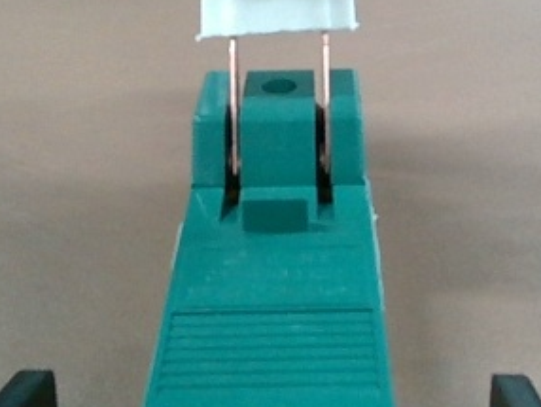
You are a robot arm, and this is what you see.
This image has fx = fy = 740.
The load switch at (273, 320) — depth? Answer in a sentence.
The estimated depth of the load switch at (273, 320) from the camera is 142 mm.
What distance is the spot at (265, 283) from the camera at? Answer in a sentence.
The depth at the spot at (265, 283) is 151 mm.
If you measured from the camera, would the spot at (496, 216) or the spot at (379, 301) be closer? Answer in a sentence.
Between the spot at (379, 301) and the spot at (496, 216), the nearer to the camera turns out to be the spot at (379, 301).
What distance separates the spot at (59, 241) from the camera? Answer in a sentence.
The distance between the lens and the spot at (59, 241) is 219 mm.
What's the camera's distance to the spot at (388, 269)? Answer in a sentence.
In camera coordinates, the spot at (388, 269) has a depth of 200 mm.
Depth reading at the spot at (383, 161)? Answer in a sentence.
The spot at (383, 161) sits 245 mm from the camera.
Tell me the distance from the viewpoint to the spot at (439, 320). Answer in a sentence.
In this image, the depth of the spot at (439, 320) is roughly 183 mm.
